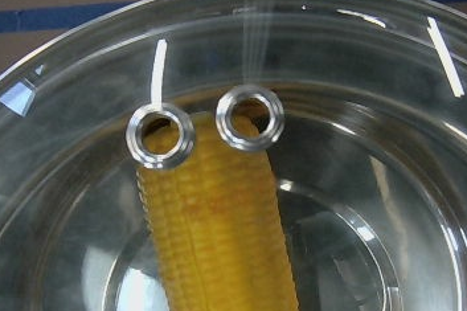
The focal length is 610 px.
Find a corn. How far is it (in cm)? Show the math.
Location: (213, 208)
Endpoints: (158, 253), (280, 222)
Size in pixels = √((280 − 158)² + (253 − 222)²) = 126 px
Actual size ≈ 4.7 cm
Depth = focal length × actual size / size in pixels = 610 × 4.7 / 126 = 22.8 cm
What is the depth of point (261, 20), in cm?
18.2
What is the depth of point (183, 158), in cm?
20.4
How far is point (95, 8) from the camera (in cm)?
28.7
